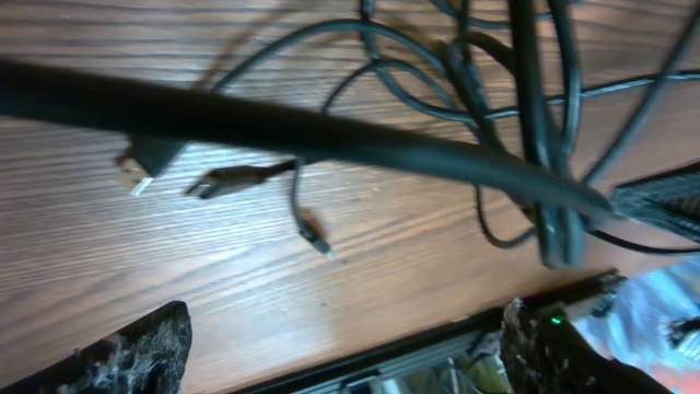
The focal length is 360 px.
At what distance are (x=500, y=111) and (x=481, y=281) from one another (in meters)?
0.217

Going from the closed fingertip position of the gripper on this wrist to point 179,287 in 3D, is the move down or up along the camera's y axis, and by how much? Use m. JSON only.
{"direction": "down", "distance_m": 0.021}

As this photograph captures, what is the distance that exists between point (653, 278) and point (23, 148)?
3.771ft

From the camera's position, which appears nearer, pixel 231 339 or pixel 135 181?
pixel 135 181

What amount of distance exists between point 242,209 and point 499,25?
16.1 centimetres

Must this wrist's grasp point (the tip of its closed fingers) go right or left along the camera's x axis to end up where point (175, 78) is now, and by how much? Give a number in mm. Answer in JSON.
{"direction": "left", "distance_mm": 68}

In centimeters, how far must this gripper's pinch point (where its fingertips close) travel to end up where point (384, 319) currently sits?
27.0

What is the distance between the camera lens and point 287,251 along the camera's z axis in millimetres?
230

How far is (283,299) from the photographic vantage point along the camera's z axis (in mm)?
265

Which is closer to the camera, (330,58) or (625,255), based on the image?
(330,58)

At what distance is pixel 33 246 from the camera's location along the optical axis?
0.540 ft

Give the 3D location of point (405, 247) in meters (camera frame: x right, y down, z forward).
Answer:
(0.042, 0.039, 0.276)

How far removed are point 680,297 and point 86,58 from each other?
1.132 metres

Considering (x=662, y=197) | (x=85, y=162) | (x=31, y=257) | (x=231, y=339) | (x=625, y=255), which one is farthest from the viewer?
(x=625, y=255)

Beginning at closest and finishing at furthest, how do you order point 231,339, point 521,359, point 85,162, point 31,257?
point 521,359
point 85,162
point 31,257
point 231,339

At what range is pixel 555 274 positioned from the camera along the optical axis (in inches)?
16.96

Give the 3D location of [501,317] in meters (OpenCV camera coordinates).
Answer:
(0.181, 0.145, 0.427)

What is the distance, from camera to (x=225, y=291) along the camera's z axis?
9.31 inches

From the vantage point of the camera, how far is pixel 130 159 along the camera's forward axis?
15.2 cm

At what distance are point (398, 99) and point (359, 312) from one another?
21.0 cm

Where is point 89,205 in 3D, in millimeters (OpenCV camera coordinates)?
(-120, 3, 160)

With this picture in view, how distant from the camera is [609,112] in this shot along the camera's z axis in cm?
24.9

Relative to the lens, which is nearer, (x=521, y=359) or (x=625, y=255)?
(x=521, y=359)

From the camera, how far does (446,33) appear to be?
0.165 m

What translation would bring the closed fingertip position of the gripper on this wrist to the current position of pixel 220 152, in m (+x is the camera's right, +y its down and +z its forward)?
(-0.060, -0.055, 0.071)

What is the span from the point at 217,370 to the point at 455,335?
10.21 inches

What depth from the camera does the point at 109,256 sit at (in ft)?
0.602
